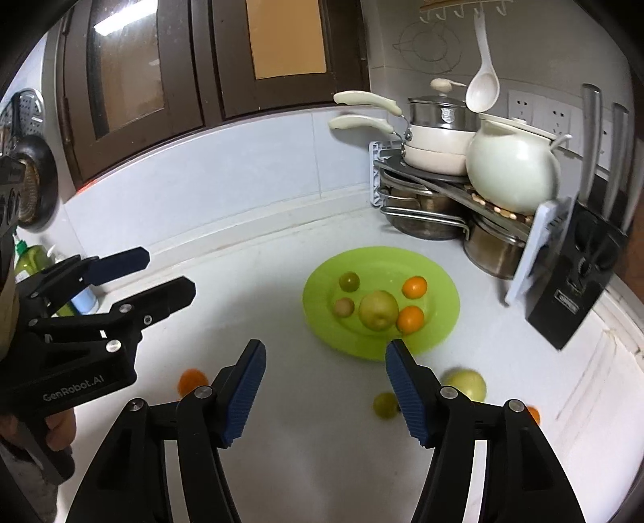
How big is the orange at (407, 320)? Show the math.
Actual size ~ 3.6 cm
Endpoints: (396, 326), (423, 313)
Size in the image = sqrt((423 - 396)**2 + (326 - 313)**2) = 30 px
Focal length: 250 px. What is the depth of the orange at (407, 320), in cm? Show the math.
Distance from the camera = focal length * actual size / size in the image = 250 * 3.6 / 30 = 30.0 cm
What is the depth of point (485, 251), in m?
0.360
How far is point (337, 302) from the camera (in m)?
0.326
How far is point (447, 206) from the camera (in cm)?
41.0
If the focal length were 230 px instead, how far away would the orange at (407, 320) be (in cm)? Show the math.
Distance from the camera = focal length * actual size / size in the image = 230 * 3.6 / 30 = 27.6 cm
